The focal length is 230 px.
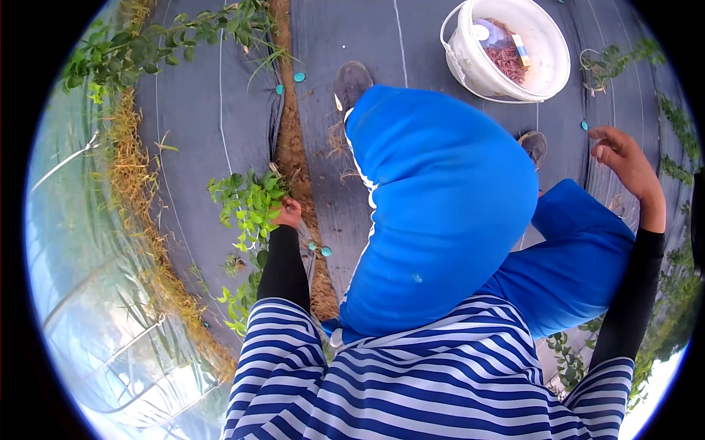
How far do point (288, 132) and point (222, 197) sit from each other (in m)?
0.26

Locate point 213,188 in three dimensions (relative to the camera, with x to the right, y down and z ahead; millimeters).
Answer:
(-355, -83, 430)

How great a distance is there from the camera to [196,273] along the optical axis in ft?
2.62

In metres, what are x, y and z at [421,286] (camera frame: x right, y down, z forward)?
(0.047, 0.054, 0.187)

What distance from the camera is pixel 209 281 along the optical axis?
79.1cm

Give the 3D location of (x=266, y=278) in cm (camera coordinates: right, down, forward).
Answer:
(-18.9, 10.2, 38.6)

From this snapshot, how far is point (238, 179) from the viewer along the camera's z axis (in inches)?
18.14

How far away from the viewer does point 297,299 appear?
1.211 feet

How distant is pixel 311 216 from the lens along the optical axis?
0.68 meters

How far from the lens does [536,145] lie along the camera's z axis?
456mm

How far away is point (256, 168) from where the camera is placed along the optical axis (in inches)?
23.67

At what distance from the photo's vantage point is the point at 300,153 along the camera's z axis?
599 mm

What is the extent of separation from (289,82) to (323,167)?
26.9 centimetres

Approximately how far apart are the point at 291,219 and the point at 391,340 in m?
0.37

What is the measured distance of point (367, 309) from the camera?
27.0 centimetres

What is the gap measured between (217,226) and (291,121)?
0.47 metres
